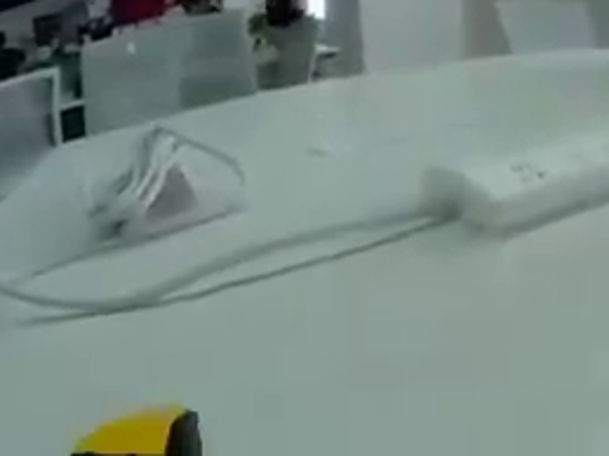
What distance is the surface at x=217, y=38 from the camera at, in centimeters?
113.2 centimeters.
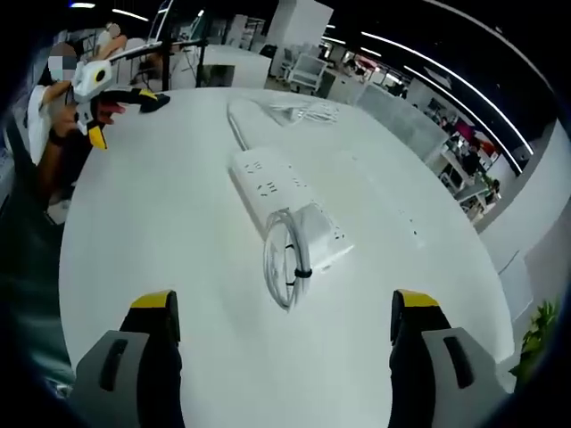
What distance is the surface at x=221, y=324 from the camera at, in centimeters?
15.1 centimeters.
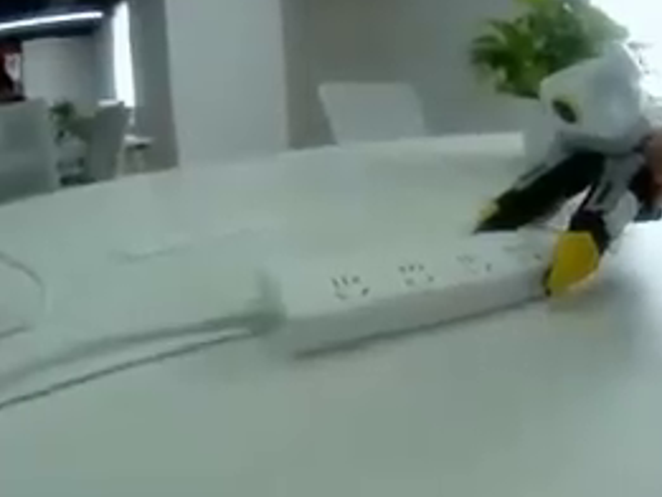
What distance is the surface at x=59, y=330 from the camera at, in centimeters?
31.0 centimeters.
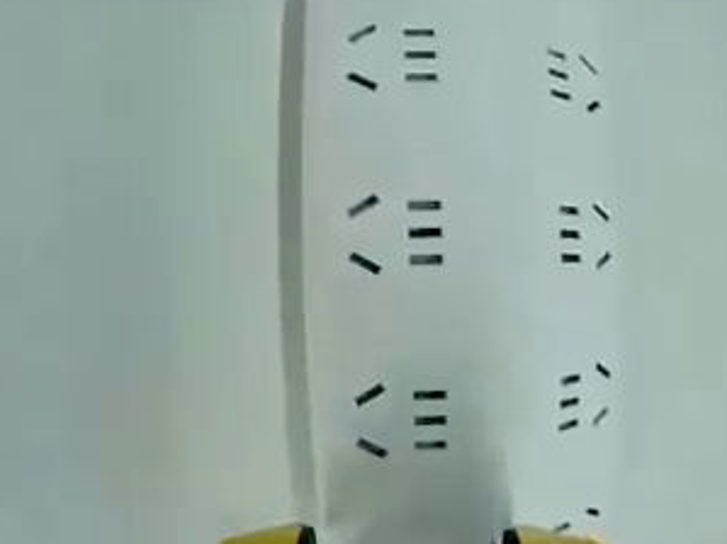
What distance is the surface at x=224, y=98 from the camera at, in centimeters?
14.0 centimeters.
